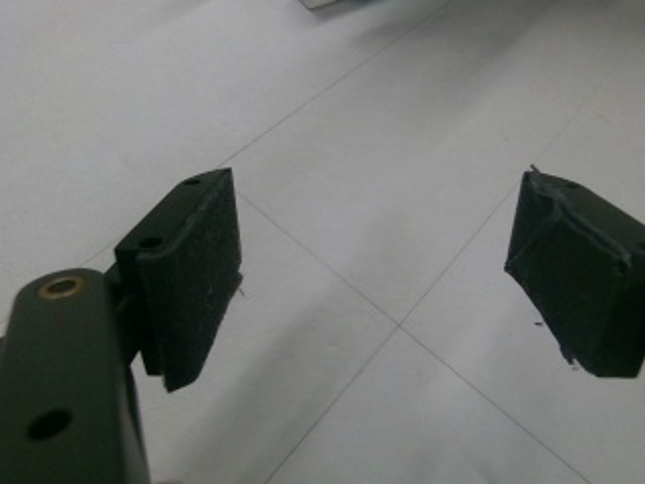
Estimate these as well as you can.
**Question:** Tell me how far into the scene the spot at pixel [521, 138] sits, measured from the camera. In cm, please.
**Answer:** 18.7 cm

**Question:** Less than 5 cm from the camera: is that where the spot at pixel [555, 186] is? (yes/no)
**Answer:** No

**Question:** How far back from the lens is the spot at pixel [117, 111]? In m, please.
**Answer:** 0.189 m

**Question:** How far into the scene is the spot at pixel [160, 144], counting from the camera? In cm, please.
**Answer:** 18.1 cm

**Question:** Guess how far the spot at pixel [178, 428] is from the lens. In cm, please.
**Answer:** 12.7 cm

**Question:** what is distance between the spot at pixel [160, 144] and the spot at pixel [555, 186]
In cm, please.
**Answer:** 14.9 cm

